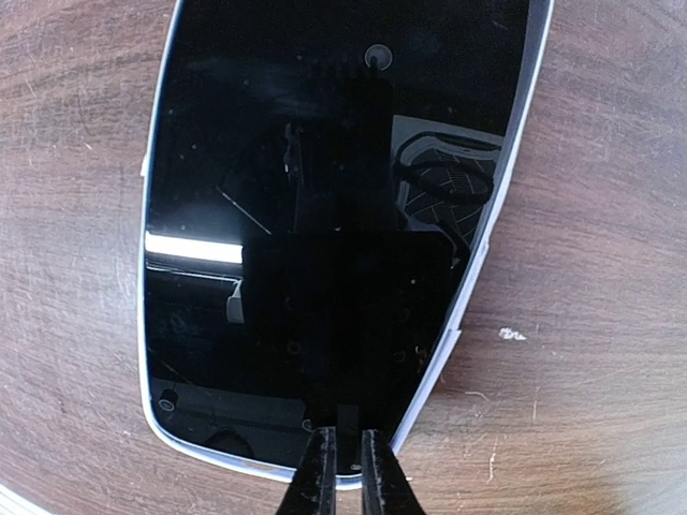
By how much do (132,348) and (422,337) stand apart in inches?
3.36

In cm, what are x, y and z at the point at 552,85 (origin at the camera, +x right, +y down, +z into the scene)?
(5.1, -4.2, 7.4)

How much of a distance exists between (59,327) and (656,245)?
0.197m

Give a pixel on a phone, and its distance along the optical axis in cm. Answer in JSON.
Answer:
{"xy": [333, 215], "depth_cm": 7.8}

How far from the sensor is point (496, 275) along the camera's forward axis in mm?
89

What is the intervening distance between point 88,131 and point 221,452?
0.099m

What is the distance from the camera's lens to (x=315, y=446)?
0.083 meters

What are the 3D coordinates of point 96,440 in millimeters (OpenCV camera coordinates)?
(-103, 75, 110)

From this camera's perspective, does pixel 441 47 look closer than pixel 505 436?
Yes

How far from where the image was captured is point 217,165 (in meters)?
0.075

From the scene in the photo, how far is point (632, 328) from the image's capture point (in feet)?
0.310

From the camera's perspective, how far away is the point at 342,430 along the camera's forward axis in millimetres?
90

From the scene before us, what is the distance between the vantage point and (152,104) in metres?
0.076

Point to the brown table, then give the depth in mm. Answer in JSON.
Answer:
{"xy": [601, 354], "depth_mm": 97}

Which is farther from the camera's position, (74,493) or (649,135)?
(74,493)

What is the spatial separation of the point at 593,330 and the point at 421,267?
0.065 m

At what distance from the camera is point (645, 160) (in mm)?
79

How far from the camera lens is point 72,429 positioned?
10.9cm

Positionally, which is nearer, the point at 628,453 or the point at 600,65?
the point at 600,65
